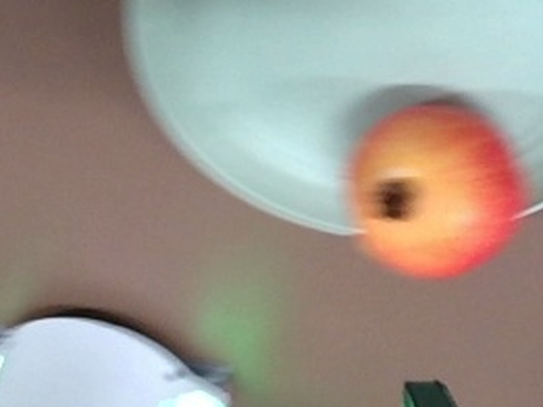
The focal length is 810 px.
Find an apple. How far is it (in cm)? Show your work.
Position in the image: (437, 194)
Edge pixels: (407, 108), (462, 271)
Size in the image = √((462 − 407)² + (271 − 108)²) = 172 px
True size ≈ 7.2 cm
Depth = focal length × true size ÷ size in the image = 810 × 7.2 ÷ 172 = 33.9 cm
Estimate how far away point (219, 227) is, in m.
0.470
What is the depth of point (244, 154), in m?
0.412
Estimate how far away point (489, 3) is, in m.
0.340
